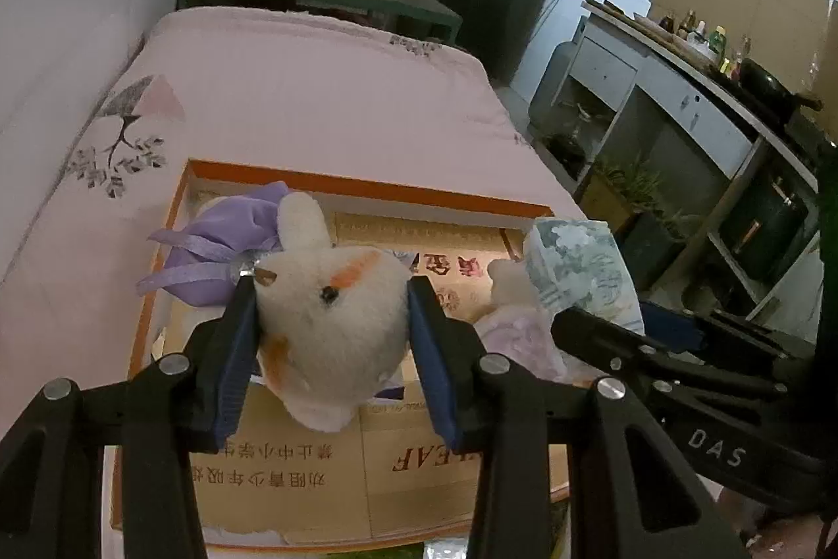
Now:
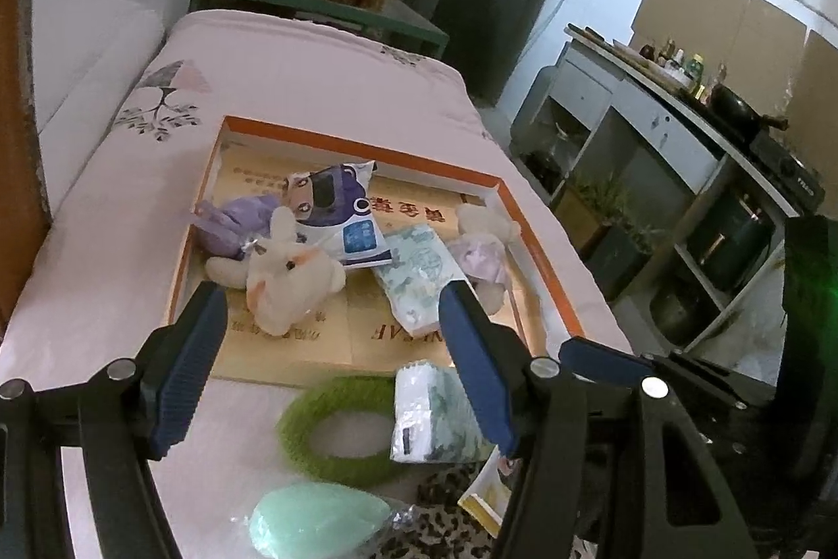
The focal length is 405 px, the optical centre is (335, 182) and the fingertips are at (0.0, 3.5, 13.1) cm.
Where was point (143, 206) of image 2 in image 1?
[88, 299]
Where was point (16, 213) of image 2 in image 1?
out of view
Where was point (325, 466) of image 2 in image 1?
out of view
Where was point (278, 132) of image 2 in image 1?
[260, 176]
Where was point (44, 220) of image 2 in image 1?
out of view
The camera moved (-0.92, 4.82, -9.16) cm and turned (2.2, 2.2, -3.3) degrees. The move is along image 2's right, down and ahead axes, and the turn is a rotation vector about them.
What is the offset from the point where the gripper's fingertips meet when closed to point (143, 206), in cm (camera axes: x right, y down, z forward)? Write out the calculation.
Match in image 1: (88, 299)
Lens distortion: too large to triangulate
Estimated depth ≈ 27.7 cm
Right of the camera ≈ -14.3 cm
Down from the camera ≈ 1.8 cm
Offset = (right, down, depth) - fingertips = (-14.3, 1.8, 27.7) - (0.0, 3.5, 13.1) = (-14.3, -1.7, 14.6) cm
If I closed now, would that point be between the fingertips? no
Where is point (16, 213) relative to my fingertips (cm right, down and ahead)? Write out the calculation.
Match in image 1: out of view, so can't triangulate
Estimated depth ≈ 18.3 cm
Right of the camera ≈ -18.8 cm
Down from the camera ≈ 1.8 cm
Offset = (right, down, depth) - fingertips = (-18.8, 1.8, 18.3) - (0.0, 3.5, 13.1) = (-18.8, -1.7, 5.2) cm
If I closed now, would that point be between the fingertips? no
